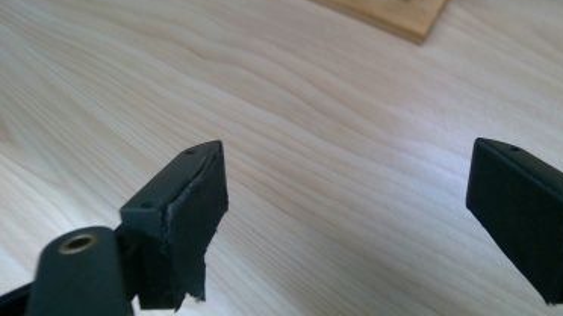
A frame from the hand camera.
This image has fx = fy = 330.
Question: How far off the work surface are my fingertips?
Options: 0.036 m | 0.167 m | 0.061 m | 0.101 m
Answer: 0.061 m

